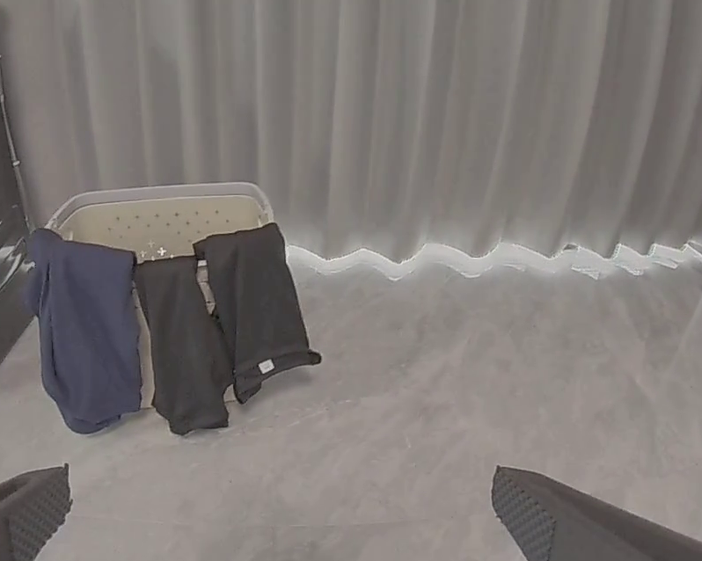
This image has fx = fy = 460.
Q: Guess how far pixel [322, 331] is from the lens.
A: 106.5 cm.
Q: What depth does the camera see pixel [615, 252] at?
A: 145.6 cm.
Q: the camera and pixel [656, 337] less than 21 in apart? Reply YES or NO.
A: NO.
